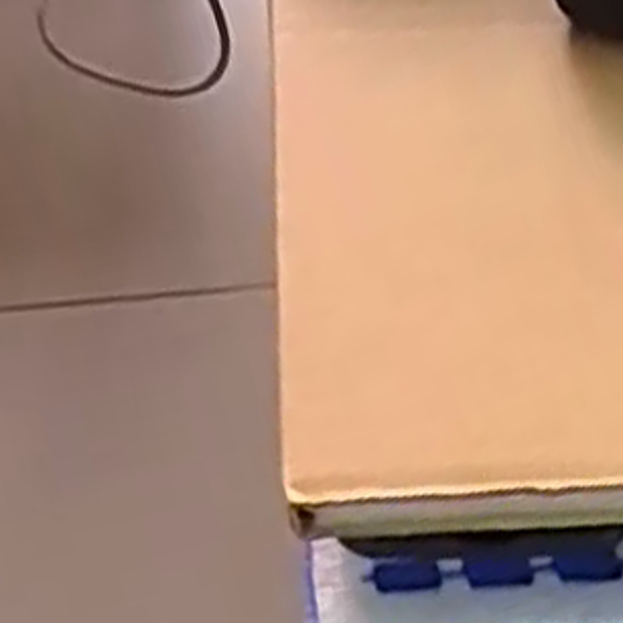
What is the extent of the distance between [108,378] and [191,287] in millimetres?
149

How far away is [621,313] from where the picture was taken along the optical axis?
298 mm

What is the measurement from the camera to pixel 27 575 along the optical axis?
160.6cm

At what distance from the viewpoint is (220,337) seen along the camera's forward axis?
1.414m

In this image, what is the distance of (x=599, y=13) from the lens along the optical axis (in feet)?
1.112

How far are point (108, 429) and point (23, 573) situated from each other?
21.7 centimetres

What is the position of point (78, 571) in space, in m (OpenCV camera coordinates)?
(-0.244, 0.274, 1.604)

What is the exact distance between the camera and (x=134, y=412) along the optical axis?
1.487 m

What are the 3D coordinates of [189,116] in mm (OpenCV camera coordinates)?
(-90, -146, 1132)

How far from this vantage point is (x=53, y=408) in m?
1.481

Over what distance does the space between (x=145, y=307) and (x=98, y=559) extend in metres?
0.342

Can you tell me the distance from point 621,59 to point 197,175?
906 mm

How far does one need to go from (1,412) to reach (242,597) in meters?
0.327

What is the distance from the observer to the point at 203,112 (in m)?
1.140

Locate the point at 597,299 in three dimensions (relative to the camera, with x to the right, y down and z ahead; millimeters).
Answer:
(58, -3, 298)

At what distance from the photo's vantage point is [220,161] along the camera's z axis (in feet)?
3.945

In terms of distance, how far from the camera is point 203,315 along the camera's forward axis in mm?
1389
